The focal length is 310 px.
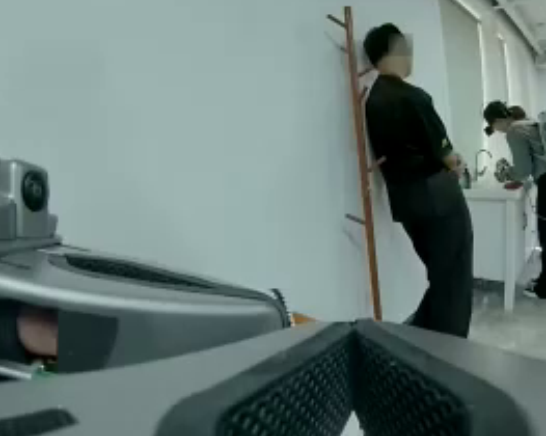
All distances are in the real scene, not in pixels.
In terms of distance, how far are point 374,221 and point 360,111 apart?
57.3cm

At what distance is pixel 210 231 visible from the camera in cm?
104.7

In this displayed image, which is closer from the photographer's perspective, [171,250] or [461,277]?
[171,250]

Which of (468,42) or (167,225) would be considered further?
(468,42)

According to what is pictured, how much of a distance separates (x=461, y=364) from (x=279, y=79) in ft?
3.940

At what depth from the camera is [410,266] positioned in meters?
1.765

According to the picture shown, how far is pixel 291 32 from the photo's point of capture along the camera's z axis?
112.7 cm

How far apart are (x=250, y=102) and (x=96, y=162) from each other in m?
0.532

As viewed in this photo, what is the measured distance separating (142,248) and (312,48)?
98.8cm

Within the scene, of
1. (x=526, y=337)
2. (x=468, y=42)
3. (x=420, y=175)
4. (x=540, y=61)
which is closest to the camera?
(x=420, y=175)

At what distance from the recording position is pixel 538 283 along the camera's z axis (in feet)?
5.688

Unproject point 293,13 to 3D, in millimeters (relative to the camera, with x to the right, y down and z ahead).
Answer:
(51, -822, 1119)

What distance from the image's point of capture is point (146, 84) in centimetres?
87.8

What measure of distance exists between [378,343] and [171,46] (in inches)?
41.10

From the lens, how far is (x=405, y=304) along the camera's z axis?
1.758 metres

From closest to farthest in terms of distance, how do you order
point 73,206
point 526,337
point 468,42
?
point 73,206
point 526,337
point 468,42

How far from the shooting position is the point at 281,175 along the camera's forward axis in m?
1.181

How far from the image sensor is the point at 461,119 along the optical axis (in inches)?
88.76

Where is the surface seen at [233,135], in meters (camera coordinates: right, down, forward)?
(-0.139, -0.273, 1.058)

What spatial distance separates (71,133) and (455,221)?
53.09 inches

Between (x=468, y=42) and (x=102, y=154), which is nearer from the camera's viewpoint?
(x=102, y=154)

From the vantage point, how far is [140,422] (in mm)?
58

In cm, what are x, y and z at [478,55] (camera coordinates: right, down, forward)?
(205.4, -165.6, 247.7)
